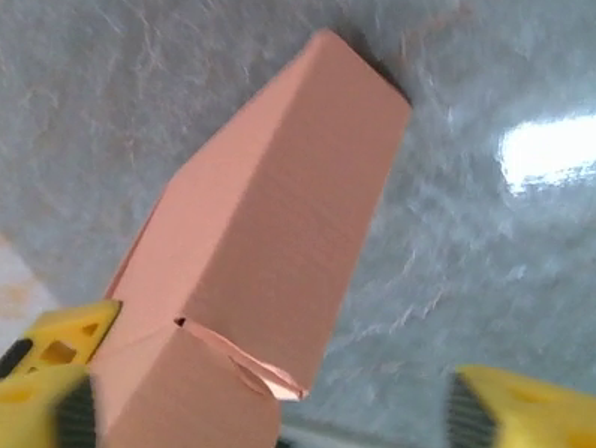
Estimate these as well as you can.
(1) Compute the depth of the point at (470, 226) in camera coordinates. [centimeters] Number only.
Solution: 21.8
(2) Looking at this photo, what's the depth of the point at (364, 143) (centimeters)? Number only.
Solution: 17.6
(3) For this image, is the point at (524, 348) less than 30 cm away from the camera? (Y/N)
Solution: Y
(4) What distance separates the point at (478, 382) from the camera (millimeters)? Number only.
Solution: 86
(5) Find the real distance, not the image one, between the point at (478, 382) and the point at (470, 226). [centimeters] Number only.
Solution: 13.9
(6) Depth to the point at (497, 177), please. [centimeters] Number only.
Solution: 19.6
